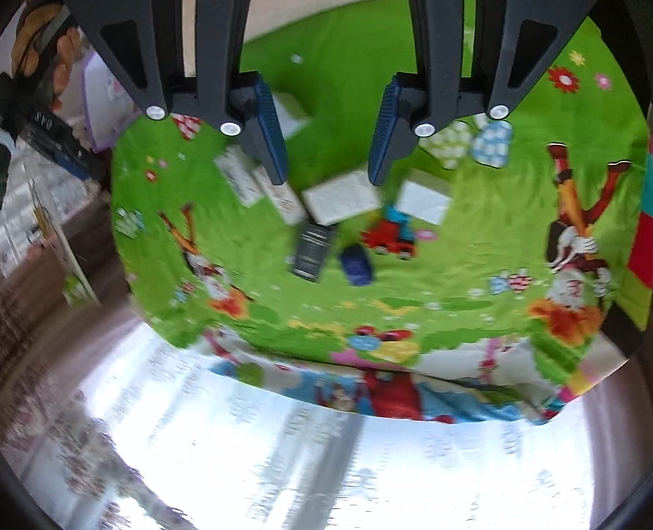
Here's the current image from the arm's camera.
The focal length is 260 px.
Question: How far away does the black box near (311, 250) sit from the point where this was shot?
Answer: 296 mm

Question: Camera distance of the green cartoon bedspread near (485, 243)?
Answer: 260 mm

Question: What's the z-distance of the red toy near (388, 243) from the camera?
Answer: 269 mm

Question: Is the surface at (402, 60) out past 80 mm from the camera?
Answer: Yes

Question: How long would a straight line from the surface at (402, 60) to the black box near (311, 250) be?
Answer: 227 mm

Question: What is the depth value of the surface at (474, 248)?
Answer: 269 mm

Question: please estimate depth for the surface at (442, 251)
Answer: 285 mm

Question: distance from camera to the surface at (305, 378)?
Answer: 536 mm

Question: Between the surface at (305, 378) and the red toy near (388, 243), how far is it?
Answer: 399 mm

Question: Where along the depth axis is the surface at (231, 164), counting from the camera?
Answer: 277 mm

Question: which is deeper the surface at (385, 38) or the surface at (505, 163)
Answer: The surface at (505, 163)

